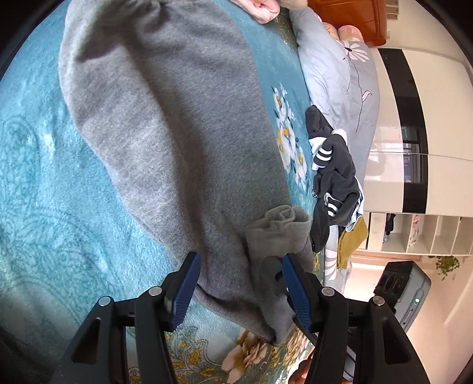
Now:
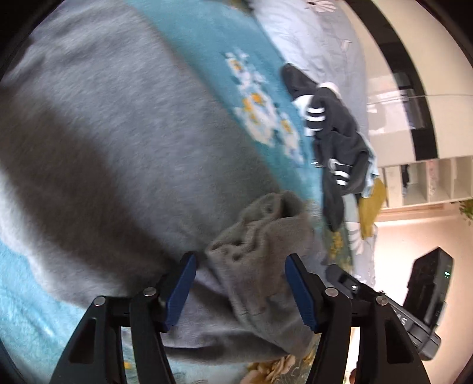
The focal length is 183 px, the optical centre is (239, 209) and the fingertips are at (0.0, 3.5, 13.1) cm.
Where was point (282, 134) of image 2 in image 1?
[296, 164]
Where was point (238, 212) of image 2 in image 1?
[264, 212]
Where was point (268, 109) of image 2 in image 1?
[291, 142]
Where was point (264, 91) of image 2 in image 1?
[291, 127]
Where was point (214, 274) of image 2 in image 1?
[246, 248]
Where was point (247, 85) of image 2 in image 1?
[282, 119]
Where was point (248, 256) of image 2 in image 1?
[272, 240]
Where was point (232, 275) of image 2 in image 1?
[261, 250]
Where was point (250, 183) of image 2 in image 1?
[275, 194]
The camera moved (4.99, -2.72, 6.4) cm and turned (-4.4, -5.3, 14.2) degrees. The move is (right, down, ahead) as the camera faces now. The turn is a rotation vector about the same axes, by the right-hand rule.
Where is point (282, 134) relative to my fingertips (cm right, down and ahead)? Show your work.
Match in image 1: (296, 164)
Lens distortion: small
With the camera's turn undone = (296, 164) rotated by (4.4, 5.3, -14.2) degrees = (301, 132)
Shift in x = 301 - 282 = 19 px
Pixels from centre = 301 - 239 = 62 px
Depth = (focal length × move right - pixels from centre × move ahead) / shift = (183 × 4.99 - 62 × 6.4) / 19 = (913.17 - 396.8) / 19 = 516.37 / 19 = 27.2 cm
Right of the camera ≈ 6.9 cm
Down from the camera ≈ -12.0 cm
Offset = (right, down, depth) - fingertips = (6.9, -12.0, 27.2) - (0.0, 3.5, 13.1) = (6.9, -15.5, 14.1) cm
Between the fingers? no
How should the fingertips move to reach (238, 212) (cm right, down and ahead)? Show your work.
Match in image 1: (264, 212)
Lens distortion: small
With the camera's turn undone = (264, 212) rotated by (4.4, 5.3, -14.2) degrees = (280, 190)
Shift in x = 280 - 238 = 42 px
Pixels from centre = 280 - 239 = 41 px
Depth = (focal length × move right - pixels from centre × move ahead) / shift = (183 × 4.99 - 41 × 6.4) / 42 = (913.17 - 262.4) / 42 = 650.77 / 42 = 15.5 cm
Right of the camera = (x - centre x) × depth / focal length = (238 - 239) × 15.5 / 183 = -0.1 cm
Down from the camera = (y - centre y) × depth / focal length = (212 - 209) × 15.5 / 183 = 0.3 cm
Offset = (right, down, depth) - fingertips = (-0.1, 0.3, 15.5) - (0.0, 3.5, 13.1) = (-0.1, -3.2, 2.4) cm
Between the fingers? no
